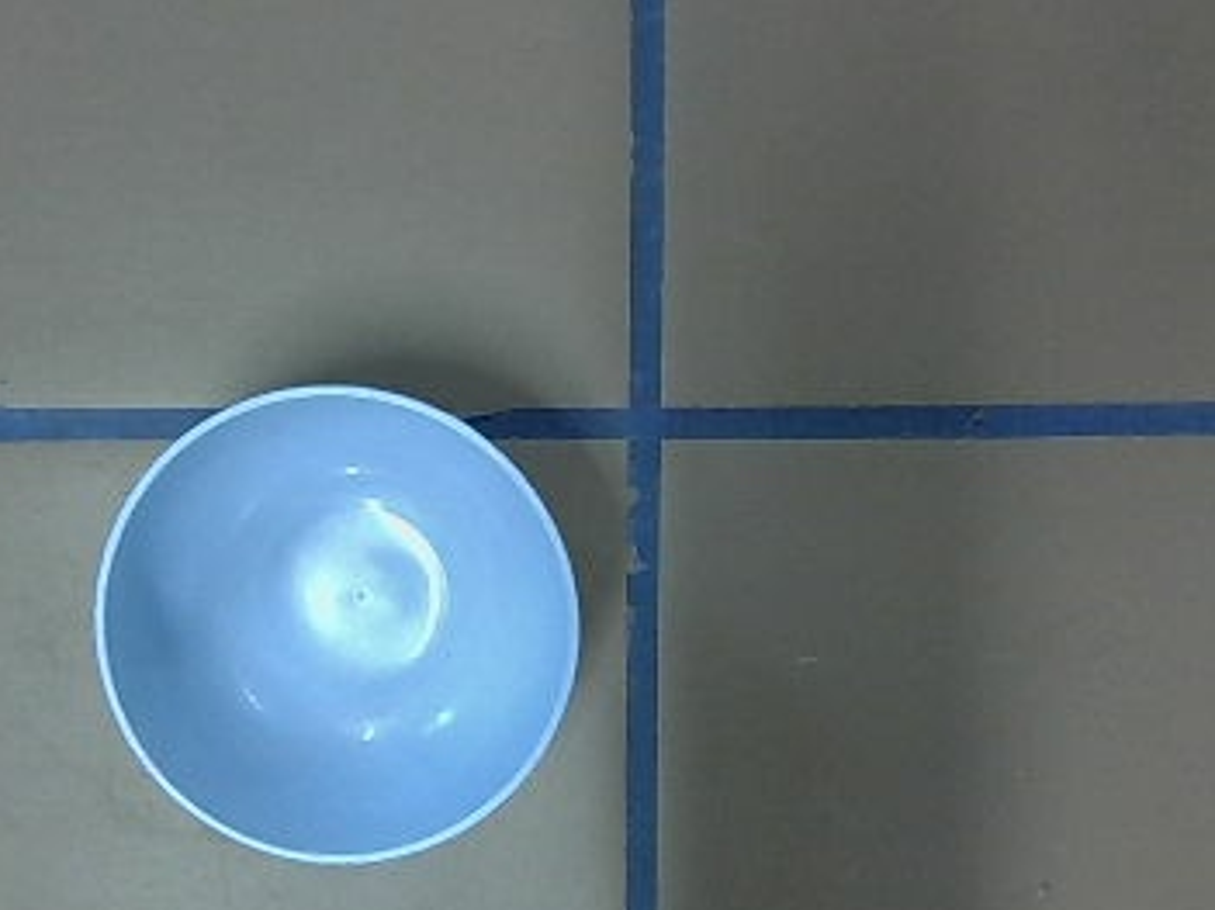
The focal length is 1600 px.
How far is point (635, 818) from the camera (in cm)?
51.3
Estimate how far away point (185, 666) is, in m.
0.485
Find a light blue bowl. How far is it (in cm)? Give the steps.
Pixel: (340, 614)
Opposite edges: (98, 626), (576, 626)
Apparent span = 576 − 98 = 478 px
True span ≈ 13.7 cm
Distance = focal length × true span ÷ apparent span = 1600 × 13.7 ÷ 478 = 45.9 cm
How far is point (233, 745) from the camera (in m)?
0.487
